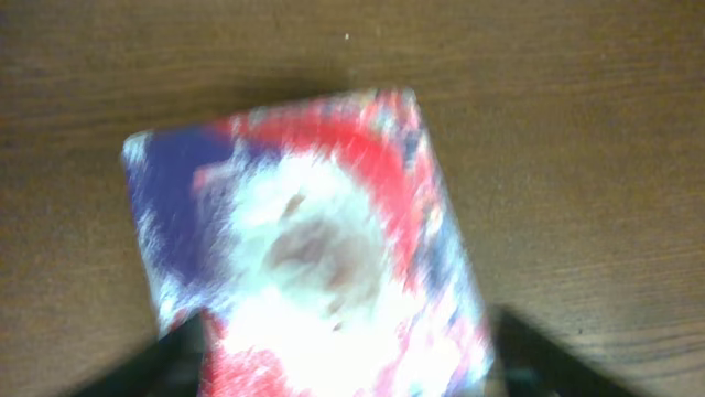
depth check: point 370,350 vs point 434,135, which is farther
Answer:
Point 434,135
Need depth of point 616,46 from the camera.
Answer:
231 mm
From this vantage point, how far off is point 418,249?
Answer:
132 mm
Estimate the distance from the camera to point 107,340.
Answer:
181 mm
Which is the closer of the two, point 34,118 or point 333,367?
Answer:
Point 333,367
